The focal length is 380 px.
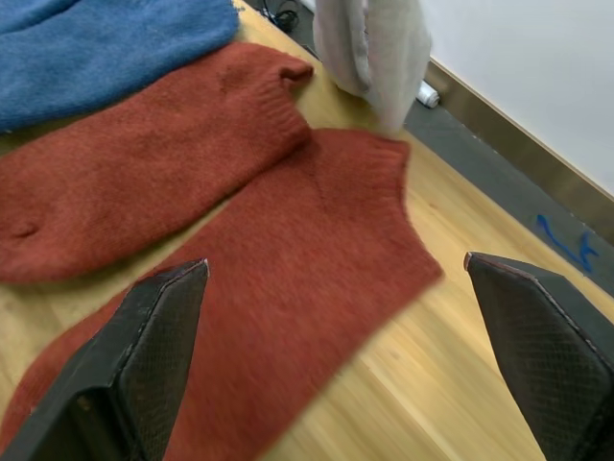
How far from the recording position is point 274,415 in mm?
128

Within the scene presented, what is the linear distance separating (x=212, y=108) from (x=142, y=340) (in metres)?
0.166

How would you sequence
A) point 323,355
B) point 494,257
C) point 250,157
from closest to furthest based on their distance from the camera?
point 494,257
point 323,355
point 250,157

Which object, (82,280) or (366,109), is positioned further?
(366,109)

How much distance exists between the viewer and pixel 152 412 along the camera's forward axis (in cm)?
6.6

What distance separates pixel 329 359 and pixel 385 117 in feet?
0.406

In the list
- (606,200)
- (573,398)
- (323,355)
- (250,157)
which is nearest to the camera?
(573,398)

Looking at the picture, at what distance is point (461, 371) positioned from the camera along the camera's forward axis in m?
0.138

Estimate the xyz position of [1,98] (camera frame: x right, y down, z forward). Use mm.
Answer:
(-144, -61, 174)

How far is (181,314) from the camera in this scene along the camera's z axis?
3.30 inches

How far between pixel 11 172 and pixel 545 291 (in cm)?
19.9

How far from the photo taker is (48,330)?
0.137 meters

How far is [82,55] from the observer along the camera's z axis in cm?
20.5

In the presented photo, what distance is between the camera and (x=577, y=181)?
89.6 centimetres

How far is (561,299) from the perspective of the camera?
0.227 ft

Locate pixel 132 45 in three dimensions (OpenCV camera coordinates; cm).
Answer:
(-10.0, -10.4, 21.1)

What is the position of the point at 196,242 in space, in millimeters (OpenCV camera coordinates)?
(-47, 6, 158)

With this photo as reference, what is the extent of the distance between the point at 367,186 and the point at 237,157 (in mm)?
67

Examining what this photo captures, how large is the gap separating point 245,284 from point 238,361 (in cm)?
2.9

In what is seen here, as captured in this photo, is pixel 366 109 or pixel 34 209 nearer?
pixel 34 209

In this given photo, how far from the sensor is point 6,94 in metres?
0.176

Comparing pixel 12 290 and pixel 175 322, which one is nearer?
pixel 175 322

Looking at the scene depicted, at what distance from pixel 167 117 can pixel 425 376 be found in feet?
0.572
